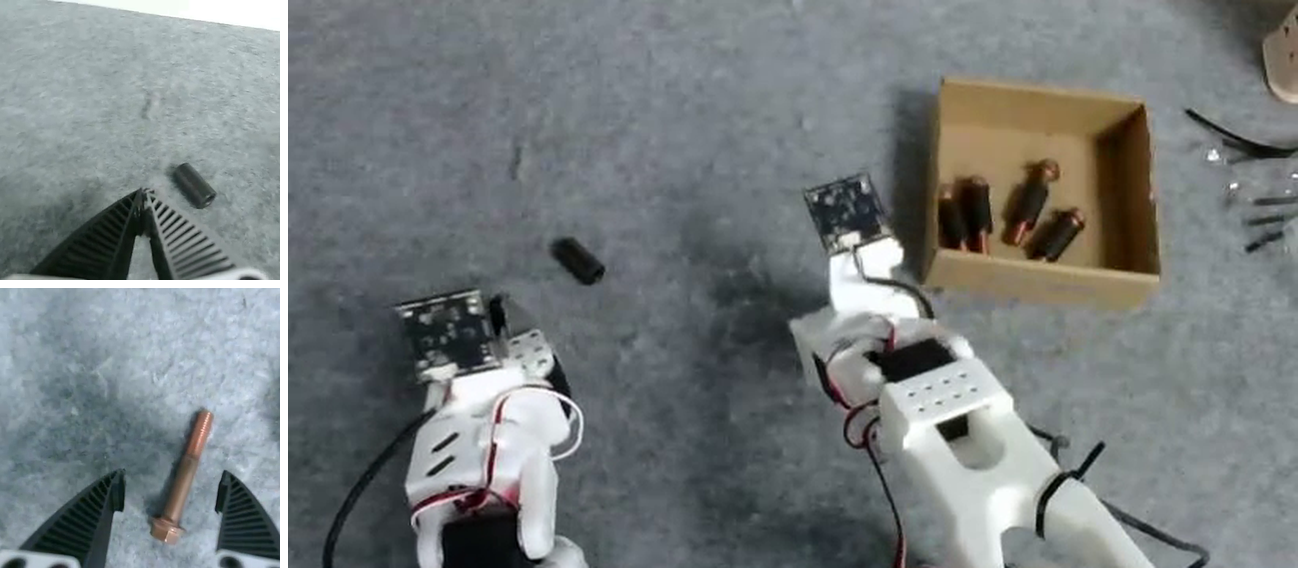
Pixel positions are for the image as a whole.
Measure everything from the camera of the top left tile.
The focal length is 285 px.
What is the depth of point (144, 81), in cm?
31.5
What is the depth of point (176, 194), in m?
0.221
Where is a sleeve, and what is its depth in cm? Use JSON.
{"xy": [194, 185], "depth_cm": 21.1}
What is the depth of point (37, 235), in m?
0.198
